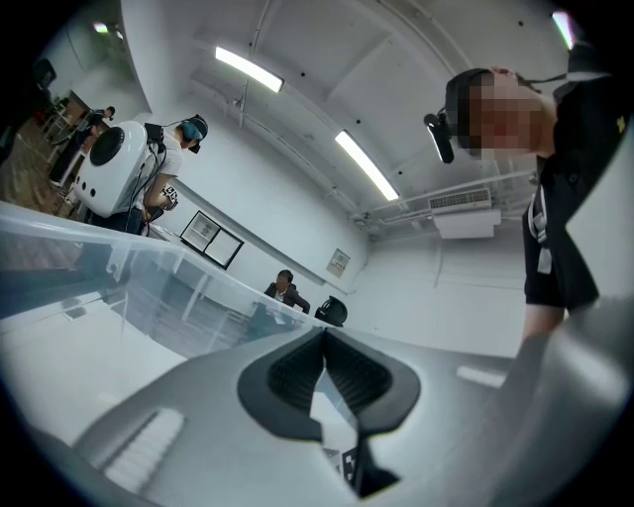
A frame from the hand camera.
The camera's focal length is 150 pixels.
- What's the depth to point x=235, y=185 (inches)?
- About 91.9 in.
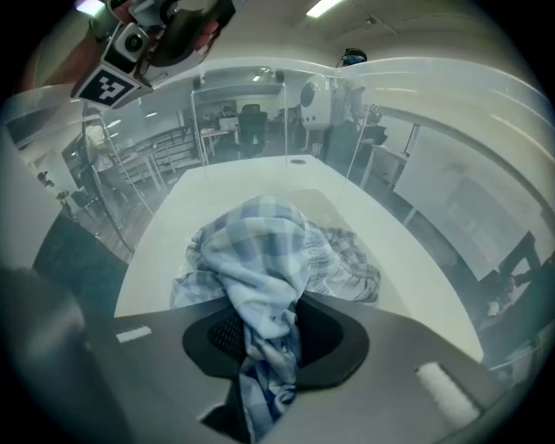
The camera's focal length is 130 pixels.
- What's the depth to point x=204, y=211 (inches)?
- About 11.6 in.
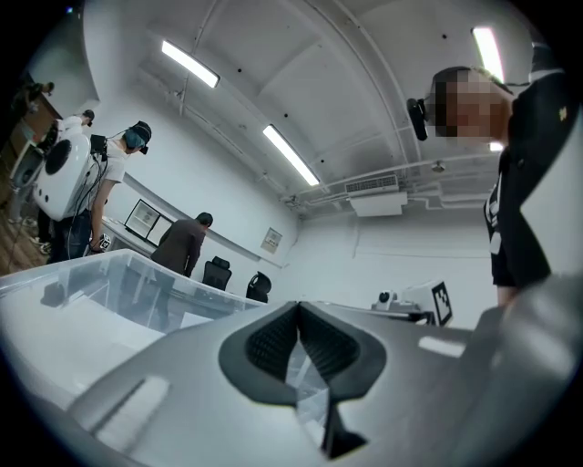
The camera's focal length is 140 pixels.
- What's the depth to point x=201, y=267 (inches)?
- About 93.8 in.
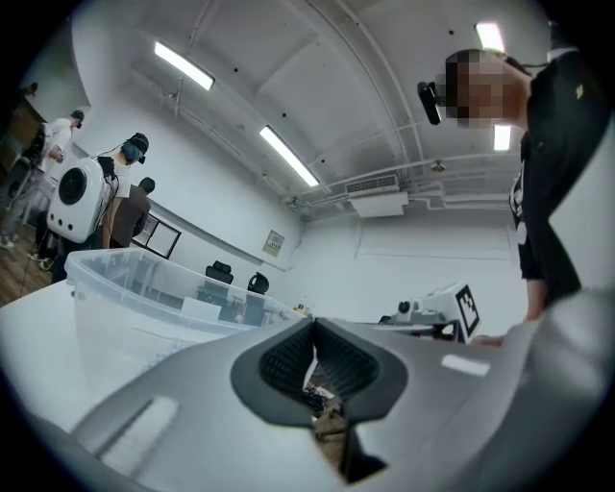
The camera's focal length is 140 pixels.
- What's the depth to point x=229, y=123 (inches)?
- About 79.8 in.
